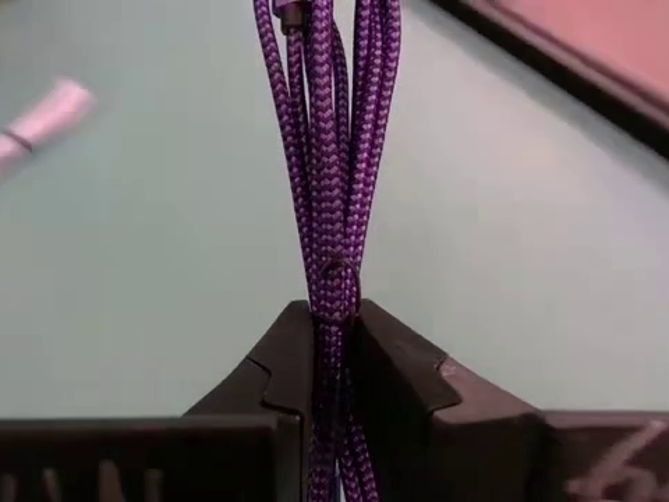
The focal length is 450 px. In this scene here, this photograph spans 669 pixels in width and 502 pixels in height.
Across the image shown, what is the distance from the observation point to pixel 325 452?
94mm

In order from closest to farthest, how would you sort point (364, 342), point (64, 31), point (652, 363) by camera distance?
point (364, 342) → point (652, 363) → point (64, 31)

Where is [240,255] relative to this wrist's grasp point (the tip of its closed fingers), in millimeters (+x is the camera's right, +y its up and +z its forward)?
(-53, 15, 133)

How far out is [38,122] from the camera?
313 mm

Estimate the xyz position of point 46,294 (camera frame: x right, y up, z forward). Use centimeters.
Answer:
(-15.9, -2.4, 23.7)

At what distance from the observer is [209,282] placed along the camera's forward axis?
235 mm

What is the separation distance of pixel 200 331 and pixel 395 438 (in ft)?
0.547

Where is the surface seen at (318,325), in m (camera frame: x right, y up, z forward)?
(-0.003, -0.015, 0.094)

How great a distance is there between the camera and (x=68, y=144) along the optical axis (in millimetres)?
301

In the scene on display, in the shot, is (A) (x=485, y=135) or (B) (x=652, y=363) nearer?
(B) (x=652, y=363)

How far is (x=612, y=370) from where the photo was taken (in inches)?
8.03

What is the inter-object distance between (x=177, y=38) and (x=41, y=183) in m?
0.165

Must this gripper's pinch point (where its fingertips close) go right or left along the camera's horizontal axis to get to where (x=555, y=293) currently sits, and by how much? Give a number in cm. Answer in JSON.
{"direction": "right", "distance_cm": 10.3}

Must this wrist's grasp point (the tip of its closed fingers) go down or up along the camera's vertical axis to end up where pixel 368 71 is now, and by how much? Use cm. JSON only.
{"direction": "up", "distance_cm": 5.7}

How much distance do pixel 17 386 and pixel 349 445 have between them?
19.7 centimetres

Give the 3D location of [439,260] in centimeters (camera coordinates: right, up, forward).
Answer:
(5.3, -0.4, 23.6)

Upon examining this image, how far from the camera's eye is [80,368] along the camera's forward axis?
21.3cm

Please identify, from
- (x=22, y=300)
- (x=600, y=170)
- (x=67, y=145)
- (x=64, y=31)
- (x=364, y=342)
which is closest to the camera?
(x=364, y=342)

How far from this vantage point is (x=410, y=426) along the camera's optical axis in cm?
6.7

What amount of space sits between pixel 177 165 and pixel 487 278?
195 mm

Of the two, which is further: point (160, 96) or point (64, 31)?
point (64, 31)

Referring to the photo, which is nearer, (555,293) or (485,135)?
(555,293)

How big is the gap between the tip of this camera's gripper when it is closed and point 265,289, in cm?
12.7

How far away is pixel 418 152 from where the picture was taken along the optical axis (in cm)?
27.6

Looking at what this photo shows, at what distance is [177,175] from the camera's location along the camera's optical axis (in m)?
0.278

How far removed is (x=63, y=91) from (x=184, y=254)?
0.655 ft

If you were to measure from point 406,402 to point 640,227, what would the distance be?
0.230 metres
